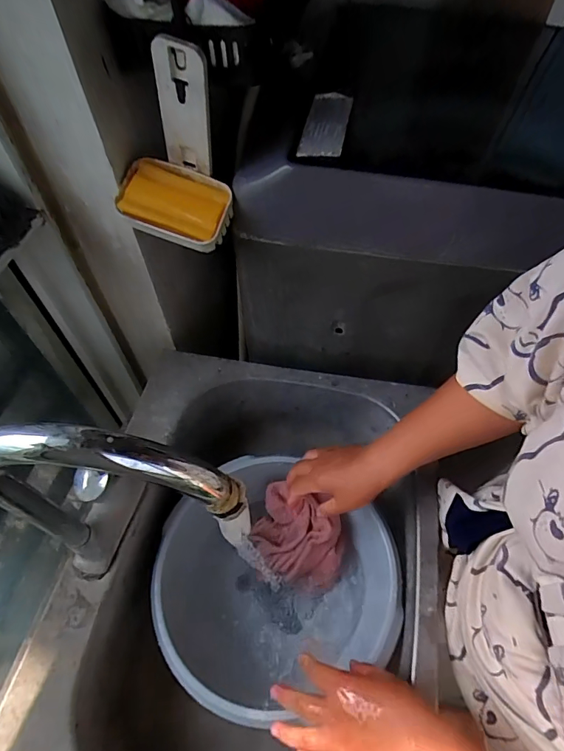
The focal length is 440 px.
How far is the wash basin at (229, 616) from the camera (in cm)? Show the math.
Endpoints: (269, 456), (269, 729)
Physical size ≈ 34.4 cm
Apparent size = 729 - 456 = 273 px
Depth = focal length · physical size / apparent size = 440 · 34.4 / 273 = 55.4 cm
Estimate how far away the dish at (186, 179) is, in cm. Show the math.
Endpoints: (201, 50), (158, 237)
Physical size ≈ 19.7 cm
Apparent size = √((201 - 158)² + (237 - 50)²) = 192 px
Depth = focal length · physical size / apparent size = 440 · 19.7 / 192 = 45.1 cm
